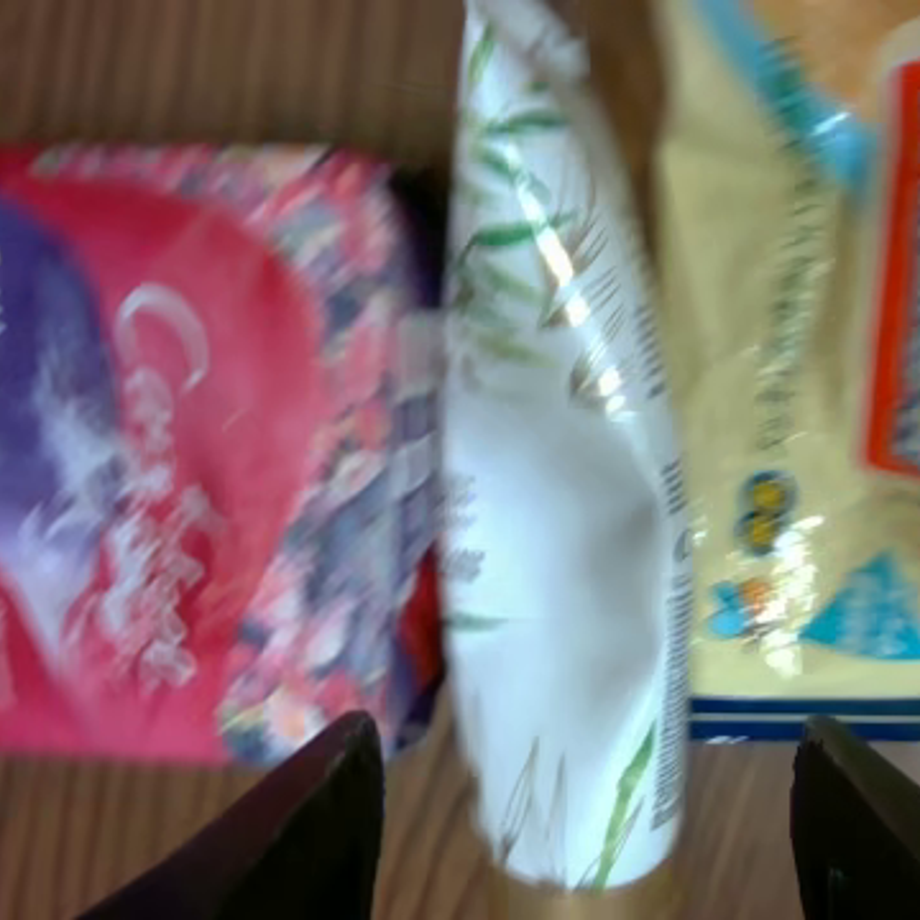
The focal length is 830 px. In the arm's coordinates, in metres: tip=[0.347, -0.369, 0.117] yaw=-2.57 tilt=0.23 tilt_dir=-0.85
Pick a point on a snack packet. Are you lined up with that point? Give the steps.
Snack packet: at (566, 537)
Going straight down, the gripper lands at: (596, 572)
Offset right in the image: about -0.006 m
Offset up in the image: about 0.006 m
Image right, in the arm's axes = (cos(yaw), sin(yaw)) = (cos(-2.57), sin(-2.57)) = (-0.841, -0.541)
Image up, in the arm's axes = (-sin(yaw), cos(yaw)) = (0.541, -0.841)
Move = offset right * image right + offset up * image up = -0.006 * (-0.841, -0.541) + 0.006 * (0.541, -0.841) = (0.008, -0.002) m
Target = tip + move = (0.347, -0.369) + (0.008, -0.002) = (0.355, -0.371) m
Distance to move = sqrt(0.008^2 + (-0.002)^2) = 0.008 m
Lined up (within 0.02 m)? 0.008 < 0.02, so yes
